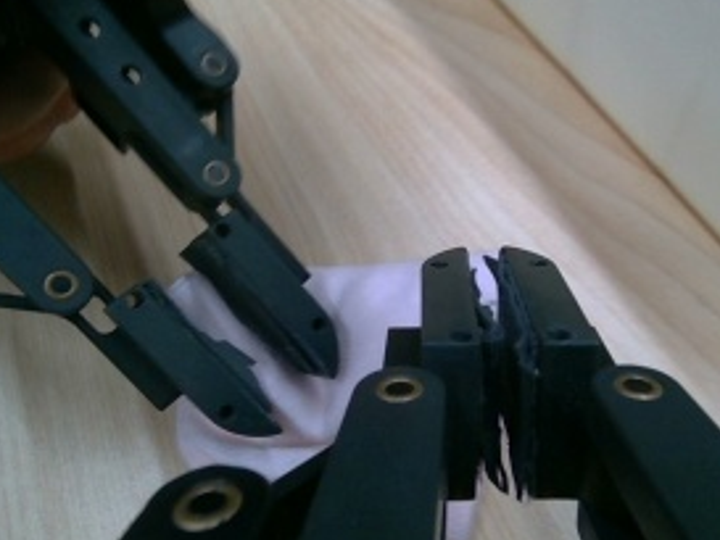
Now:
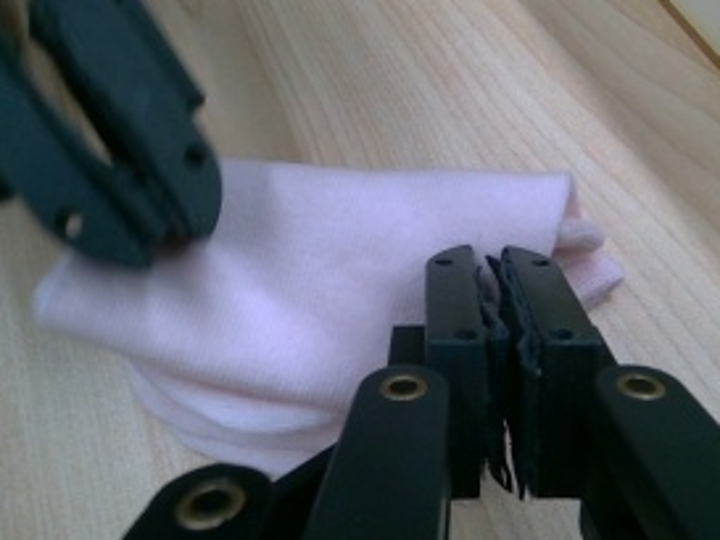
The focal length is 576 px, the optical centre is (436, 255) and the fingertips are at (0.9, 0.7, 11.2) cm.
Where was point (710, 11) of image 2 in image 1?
[636, 120]
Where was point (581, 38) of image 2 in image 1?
[532, 145]
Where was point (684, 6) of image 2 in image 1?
[615, 115]
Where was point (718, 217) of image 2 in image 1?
[652, 295]
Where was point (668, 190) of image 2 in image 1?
[609, 275]
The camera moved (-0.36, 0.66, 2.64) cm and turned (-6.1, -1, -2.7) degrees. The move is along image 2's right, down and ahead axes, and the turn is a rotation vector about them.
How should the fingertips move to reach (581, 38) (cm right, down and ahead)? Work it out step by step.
Same point in image 1: (532, 145)
Lens distortion: small
Without the rotation = (532, 145) rotated by (6.1, 1, 2.7) degrees = (552, 85)
Disparity in y = 85 − 38 = 47 px
Pixels from centre = 85 − 255 = -170 px
Depth = (focal length × move down − pixels from centre × move ahead) / disparity = (576 × 0.66 − (-170) × 2.64) / 47 = (380.16 − (-448.8)) / 47 = 828.96 / 47 = 17.6 cm
Right of the camera = (x − centre x) × depth / focal length = (581 − 436) × 17.6 / 576 = 4.4 cm
Down from the camera = (y − centre y) × depth / focal length = (38 − 255) × 17.6 / 576 = -6.6 cm
Offset = (right, down, depth) − fingertips = (4.4, -6.6, 17.6) − (0.9, 0.7, 11.2) = (3.5, -7.3, 6.4) cm
Is that point where the fingertips would close? no
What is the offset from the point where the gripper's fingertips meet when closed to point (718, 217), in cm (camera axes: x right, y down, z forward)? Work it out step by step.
Same point in image 1: (652, 295)
Lens distortion: small
Without the rotation = (652, 295) rotated by (6.1, 1, 2.7) degrees = (662, 244)
Disparity in x = 662 − 718 = -56 px
Pixels from centre = 662 − 436 = 226 px
Depth = (focal length × move right − pixels from centre × move ahead) / disparity = (576 × (-0.36) − 226 × 2.64) / (-56) = (-207.36 − 596.64) / (-56) = -804 / (-56) = 14.4 cm
Right of the camera = (x − centre x) × depth / focal length = (718 − 436) × 14.4 / 576 = 7.1 cm
Down from the camera = (y − centre y) × depth / focal length = (217 − 255) × 14.4 / 576 = -1.0 cm
Offset = (right, down, depth) − fingertips = (7.1, -1.0, 14.4) − (0.9, 0.7, 11.2) = (6.2, -1.7, 3.2) cm
Is that point where the fingertips would close? no
